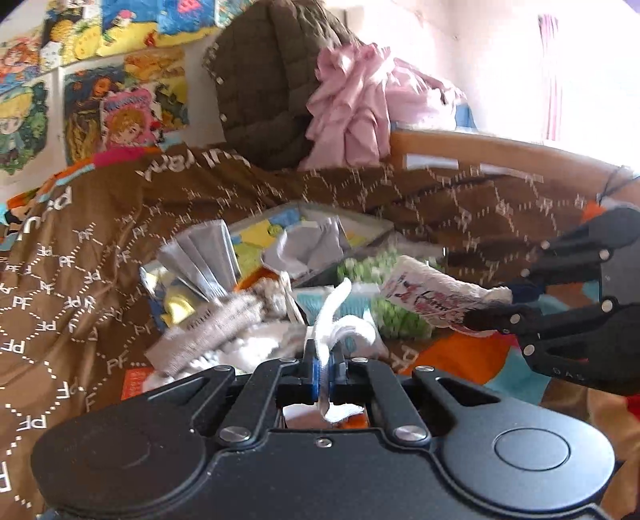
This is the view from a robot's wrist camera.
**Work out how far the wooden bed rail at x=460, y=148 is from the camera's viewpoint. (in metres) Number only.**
0.561

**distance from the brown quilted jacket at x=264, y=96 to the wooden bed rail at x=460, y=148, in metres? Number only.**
0.625

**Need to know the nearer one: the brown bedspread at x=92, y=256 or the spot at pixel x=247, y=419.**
spot at pixel x=247, y=419

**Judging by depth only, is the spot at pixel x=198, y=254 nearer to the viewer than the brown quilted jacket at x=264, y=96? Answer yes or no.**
Yes.

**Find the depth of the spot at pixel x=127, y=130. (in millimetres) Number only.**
869

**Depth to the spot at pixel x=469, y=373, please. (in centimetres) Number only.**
25.7

